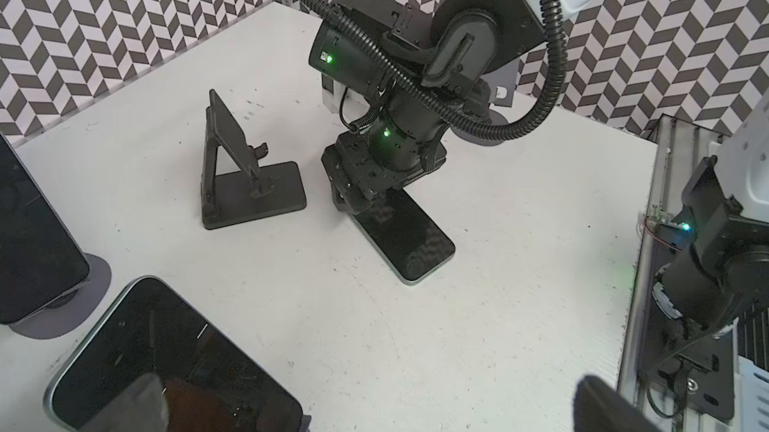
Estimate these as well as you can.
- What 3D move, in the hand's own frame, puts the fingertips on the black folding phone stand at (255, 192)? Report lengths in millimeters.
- left by 113 mm / down by 162 mm / forward by 350 mm
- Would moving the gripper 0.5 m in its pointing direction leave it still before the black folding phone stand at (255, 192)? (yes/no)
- no
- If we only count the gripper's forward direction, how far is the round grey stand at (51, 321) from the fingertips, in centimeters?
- 21.8 cm
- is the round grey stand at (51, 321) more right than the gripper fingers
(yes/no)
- no
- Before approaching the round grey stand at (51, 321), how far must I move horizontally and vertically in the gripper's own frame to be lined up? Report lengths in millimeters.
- left by 277 mm / down by 209 mm
